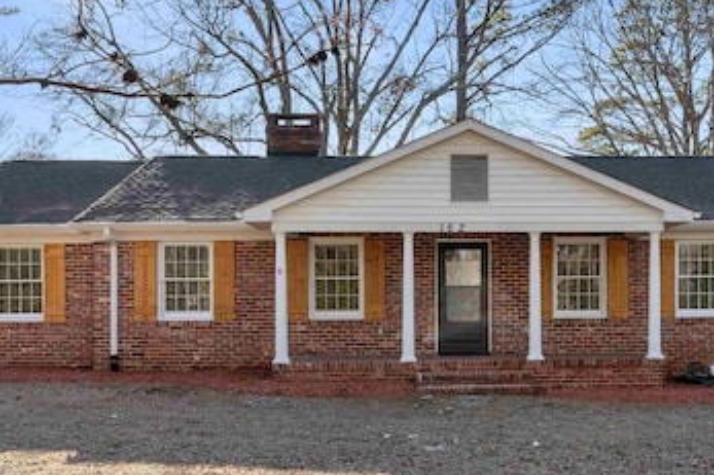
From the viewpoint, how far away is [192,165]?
15.1 m

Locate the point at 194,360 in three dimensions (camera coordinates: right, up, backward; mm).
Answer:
(-2675, -2077, -12816)

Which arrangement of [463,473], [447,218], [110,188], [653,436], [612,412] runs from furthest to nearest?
[110,188]
[447,218]
[612,412]
[653,436]
[463,473]

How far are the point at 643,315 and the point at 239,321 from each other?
6.89m

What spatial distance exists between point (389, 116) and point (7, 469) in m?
18.5

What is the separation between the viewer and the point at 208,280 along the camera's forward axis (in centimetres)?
1293

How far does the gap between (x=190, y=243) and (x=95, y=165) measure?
456 cm

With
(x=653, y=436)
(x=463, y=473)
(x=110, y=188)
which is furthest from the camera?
(x=110, y=188)

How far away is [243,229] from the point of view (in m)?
12.6

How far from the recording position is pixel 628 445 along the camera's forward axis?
7.58 metres

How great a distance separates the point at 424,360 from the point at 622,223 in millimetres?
3865

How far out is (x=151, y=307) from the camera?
12.9m

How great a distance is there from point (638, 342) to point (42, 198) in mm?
11201

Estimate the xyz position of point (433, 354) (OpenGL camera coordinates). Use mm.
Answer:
(1309, -1986, -12317)

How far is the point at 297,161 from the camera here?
1536 centimetres

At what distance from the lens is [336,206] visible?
11.6m

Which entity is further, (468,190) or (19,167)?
(19,167)

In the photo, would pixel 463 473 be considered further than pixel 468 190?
No

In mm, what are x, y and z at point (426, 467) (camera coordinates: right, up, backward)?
(667, -2160, -6826)

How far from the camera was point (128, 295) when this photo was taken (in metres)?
12.9

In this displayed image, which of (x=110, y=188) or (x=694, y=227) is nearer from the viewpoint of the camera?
(x=694, y=227)

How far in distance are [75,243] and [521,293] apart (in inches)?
306

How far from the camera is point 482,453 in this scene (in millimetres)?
7371
